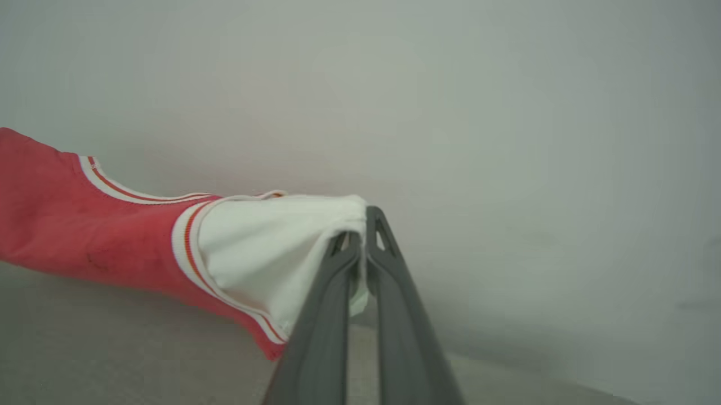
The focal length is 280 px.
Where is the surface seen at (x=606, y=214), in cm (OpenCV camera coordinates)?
(26.1, 1.6, 28.3)

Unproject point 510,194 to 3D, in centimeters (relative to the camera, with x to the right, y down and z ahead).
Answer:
(16.2, -0.5, 29.4)

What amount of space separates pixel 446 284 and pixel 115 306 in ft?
1.294

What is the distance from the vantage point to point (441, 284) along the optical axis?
38.6 cm

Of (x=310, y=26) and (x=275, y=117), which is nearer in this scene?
(x=310, y=26)

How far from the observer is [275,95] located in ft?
0.946

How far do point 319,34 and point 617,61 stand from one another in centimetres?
25.2

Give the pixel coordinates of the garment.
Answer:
(84, 225)

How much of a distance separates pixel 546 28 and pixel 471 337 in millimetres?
417

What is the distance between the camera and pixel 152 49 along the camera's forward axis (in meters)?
0.288

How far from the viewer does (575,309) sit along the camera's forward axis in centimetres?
36.0

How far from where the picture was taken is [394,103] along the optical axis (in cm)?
26.9

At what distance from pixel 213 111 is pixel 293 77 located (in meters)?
0.111

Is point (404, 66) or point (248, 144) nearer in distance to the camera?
point (404, 66)

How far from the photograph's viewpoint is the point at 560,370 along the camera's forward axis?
0.431 m

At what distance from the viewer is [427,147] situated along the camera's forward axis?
0.938 ft

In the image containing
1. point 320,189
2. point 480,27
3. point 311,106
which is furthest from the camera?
point 320,189

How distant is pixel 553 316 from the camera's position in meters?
0.374
